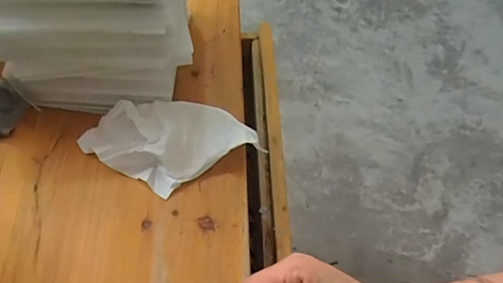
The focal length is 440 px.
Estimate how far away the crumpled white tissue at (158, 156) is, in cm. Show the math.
Opposite edges: (77, 142), (260, 149)
Physical size ≈ 17.5 cm
Size in the image = sqrt((260 - 77)^2 + (149 - 142)^2) = 183 px
Distance from the camera = focal length * physical size / size in the image = 440 * 17.5 / 183 = 42.1 cm
